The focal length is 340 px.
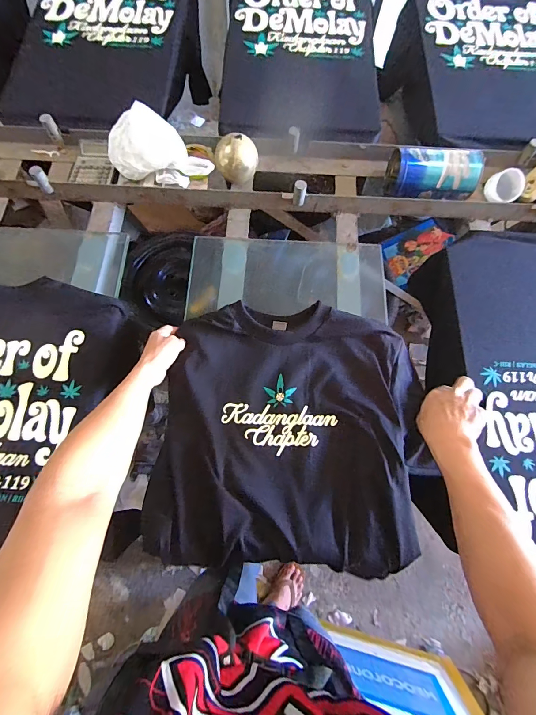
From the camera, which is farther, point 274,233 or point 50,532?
point 274,233

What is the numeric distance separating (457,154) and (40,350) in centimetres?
93.2

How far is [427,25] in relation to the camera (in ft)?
3.261

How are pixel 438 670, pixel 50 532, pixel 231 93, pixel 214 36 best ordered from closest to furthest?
pixel 50 532 < pixel 231 93 < pixel 438 670 < pixel 214 36

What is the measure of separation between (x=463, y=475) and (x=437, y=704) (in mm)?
1067

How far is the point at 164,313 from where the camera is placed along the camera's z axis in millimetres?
1299

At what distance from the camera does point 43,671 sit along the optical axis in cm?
22.9

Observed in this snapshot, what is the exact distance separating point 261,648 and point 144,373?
0.434 metres

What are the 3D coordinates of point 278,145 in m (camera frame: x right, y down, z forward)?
(0.024, -0.488, 0.785)

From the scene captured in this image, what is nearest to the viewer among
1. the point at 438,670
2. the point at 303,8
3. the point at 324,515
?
the point at 324,515

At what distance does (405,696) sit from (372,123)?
159.6 cm

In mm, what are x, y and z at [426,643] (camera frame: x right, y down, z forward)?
(638, 1152, 1371)

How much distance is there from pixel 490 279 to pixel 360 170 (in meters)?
0.389

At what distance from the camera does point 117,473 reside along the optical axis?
1.411 feet

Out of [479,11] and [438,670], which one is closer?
[479,11]

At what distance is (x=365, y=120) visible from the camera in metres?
0.854

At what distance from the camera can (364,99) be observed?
87.9 cm

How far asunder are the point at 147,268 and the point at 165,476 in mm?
917

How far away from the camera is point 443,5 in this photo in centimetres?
103.8

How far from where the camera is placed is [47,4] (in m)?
1.007

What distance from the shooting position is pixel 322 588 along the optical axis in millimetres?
1365

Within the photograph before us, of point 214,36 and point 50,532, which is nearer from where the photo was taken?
point 50,532

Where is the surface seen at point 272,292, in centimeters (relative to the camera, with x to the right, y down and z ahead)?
(1.0, -13.6, 71.1)
